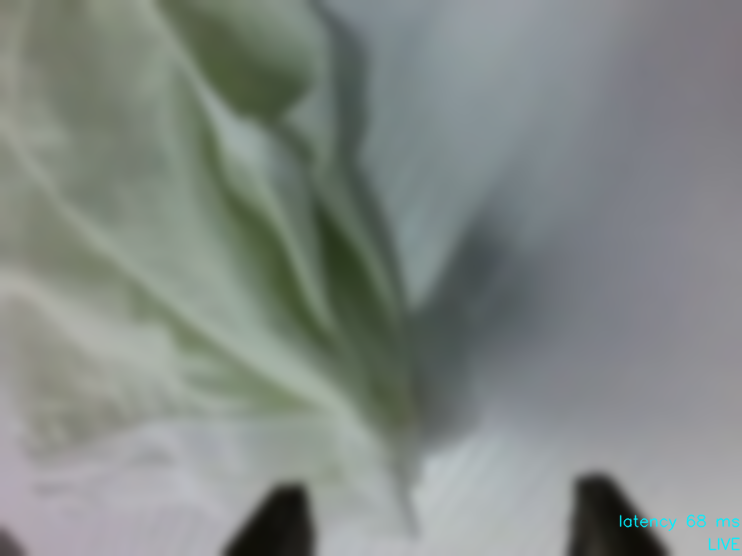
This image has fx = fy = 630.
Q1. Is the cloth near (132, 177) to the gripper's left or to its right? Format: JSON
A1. {"estimate": "left"}

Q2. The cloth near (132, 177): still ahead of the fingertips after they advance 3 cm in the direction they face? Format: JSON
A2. {"estimate": true}

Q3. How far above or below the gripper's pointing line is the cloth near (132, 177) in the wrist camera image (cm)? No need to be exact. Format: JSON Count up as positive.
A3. {"up_cm": 3}

